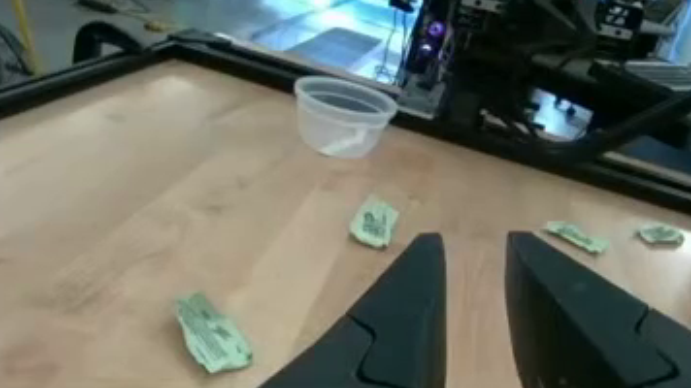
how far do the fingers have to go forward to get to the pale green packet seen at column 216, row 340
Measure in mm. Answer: ~189 millimeters
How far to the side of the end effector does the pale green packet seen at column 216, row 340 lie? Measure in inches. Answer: left by 4.7 inches
